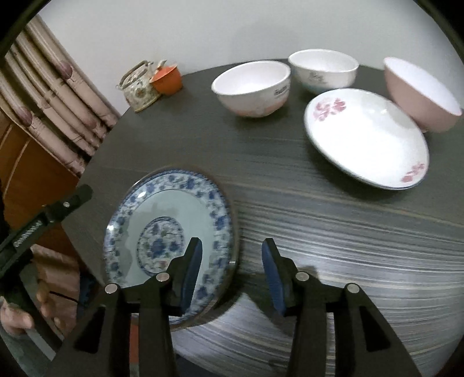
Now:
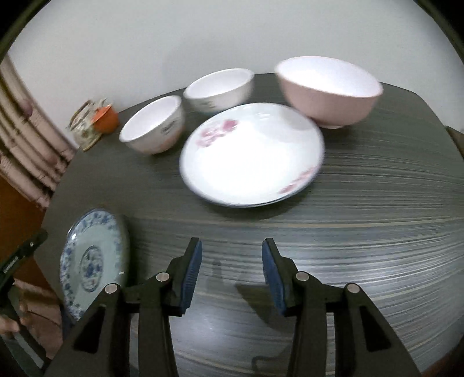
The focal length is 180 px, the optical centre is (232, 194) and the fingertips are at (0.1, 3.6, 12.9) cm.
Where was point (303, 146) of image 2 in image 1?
[409, 142]
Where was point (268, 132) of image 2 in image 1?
[377, 121]
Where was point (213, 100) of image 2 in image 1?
[325, 76]
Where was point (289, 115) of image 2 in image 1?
[394, 109]
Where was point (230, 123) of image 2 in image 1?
[339, 103]
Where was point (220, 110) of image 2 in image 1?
[331, 88]
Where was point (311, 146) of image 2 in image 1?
[418, 144]
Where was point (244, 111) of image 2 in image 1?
[353, 95]
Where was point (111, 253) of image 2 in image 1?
[201, 228]
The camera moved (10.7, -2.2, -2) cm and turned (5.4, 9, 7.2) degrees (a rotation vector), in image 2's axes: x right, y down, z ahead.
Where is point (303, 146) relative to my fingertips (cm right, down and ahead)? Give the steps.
Match in image 1: (409, 142)
Lens distortion: too large to triangulate
Depth ≈ 19.7 cm
Right of the camera ≈ 8.4 cm
Down from the camera ≈ -5.7 cm
From the fingertips = (right, down, depth) - fingertips = (8.4, -5.7, 19.7) - (0.1, 3.6, 12.9) = (8.3, -9.3, 6.8) cm
If I closed now, would that point be between the fingertips? no
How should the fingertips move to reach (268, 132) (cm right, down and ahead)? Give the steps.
Match in image 1: (377, 121)
Lens distortion: too large to triangulate
Depth ≈ 23.3 cm
Right of the camera ≈ 5.0 cm
Down from the camera ≈ -8.5 cm
From the fingertips = (right, down, depth) - fingertips = (5.0, -8.5, 23.3) - (0.1, 3.6, 12.9) = (4.9, -12.1, 10.4) cm
If I closed now, would that point be between the fingertips? no
